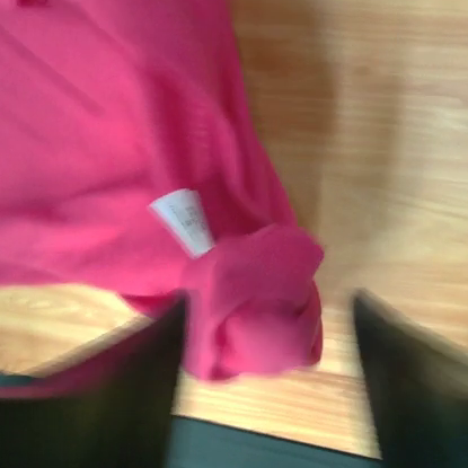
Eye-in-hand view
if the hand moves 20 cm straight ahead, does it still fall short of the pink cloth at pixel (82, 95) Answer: nope
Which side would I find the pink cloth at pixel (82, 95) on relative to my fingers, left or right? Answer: left
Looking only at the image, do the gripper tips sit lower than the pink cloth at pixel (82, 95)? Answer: yep
